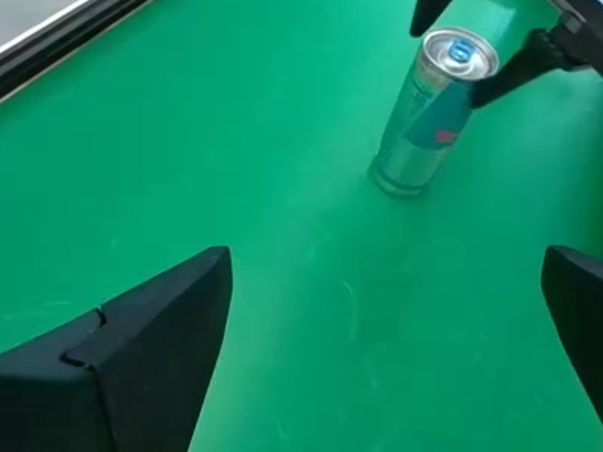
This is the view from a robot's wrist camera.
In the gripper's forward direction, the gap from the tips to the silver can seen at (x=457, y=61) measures 9 in.
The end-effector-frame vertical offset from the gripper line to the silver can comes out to 1 in up.
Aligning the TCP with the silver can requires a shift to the right.
